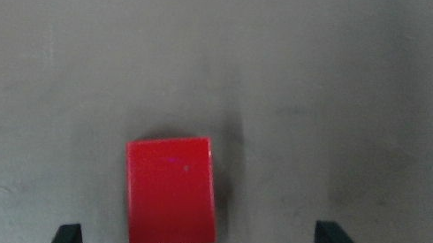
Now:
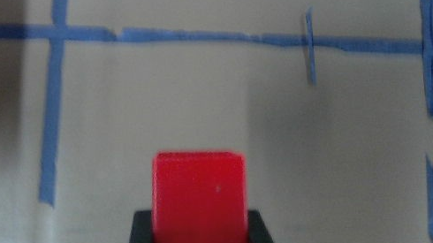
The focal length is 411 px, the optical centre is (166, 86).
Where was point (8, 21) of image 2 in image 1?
out of view
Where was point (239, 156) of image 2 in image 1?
moved
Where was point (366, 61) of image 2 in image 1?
out of view
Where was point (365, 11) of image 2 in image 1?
out of view
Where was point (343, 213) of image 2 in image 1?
[356, 91]
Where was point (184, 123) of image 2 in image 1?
out of view
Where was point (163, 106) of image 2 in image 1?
out of view
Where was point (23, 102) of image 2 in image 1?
out of view
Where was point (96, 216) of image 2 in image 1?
[18, 110]
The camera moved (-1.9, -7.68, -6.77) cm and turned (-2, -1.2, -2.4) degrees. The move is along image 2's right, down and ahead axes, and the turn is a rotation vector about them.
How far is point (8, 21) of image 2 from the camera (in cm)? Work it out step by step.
Match in image 1: out of view, so can't triangulate
Estimated depth ≈ 26.5 cm
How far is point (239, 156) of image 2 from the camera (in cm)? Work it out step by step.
Match in image 1: it moved, so can't triangulate
Estimated depth ≈ 13.9 cm
